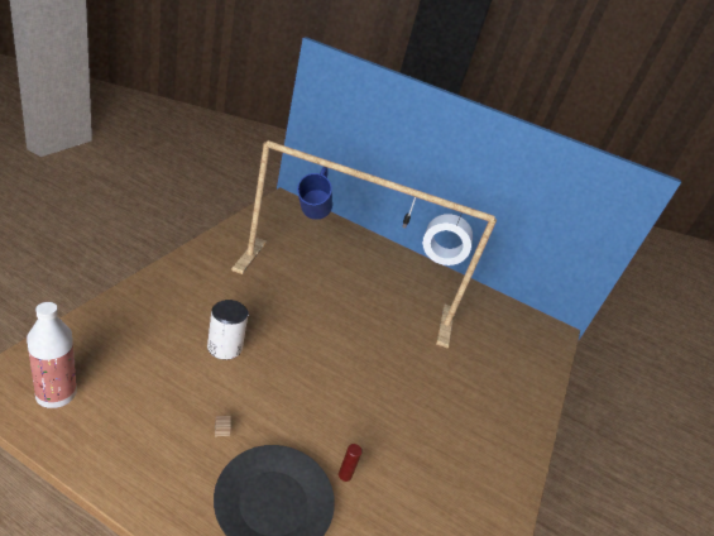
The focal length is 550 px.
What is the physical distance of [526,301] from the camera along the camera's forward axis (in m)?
1.588

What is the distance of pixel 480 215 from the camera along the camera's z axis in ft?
4.028

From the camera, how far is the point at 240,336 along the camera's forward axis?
3.723 feet

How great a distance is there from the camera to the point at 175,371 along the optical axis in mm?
1102

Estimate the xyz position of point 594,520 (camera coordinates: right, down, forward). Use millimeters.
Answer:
(830, 881, 1957)

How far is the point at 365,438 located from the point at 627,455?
5.334 ft

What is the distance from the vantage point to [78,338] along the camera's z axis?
110.9 centimetres

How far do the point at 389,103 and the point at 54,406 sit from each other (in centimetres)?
107.8

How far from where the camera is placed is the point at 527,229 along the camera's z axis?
1.491 m

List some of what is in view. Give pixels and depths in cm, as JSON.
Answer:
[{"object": "bottle", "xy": [52, 358], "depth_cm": 90.3}, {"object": "mug", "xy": [315, 194], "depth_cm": 132.9}, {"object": "can", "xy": [226, 329], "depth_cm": 110.1}]

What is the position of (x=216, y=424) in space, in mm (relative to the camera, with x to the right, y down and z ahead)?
(-255, 283, 997)

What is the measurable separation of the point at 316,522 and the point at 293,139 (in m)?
1.137

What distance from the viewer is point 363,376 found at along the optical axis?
3.988 ft

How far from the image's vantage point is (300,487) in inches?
37.92

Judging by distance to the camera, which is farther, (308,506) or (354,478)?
(354,478)

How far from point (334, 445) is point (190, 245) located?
26.73 inches
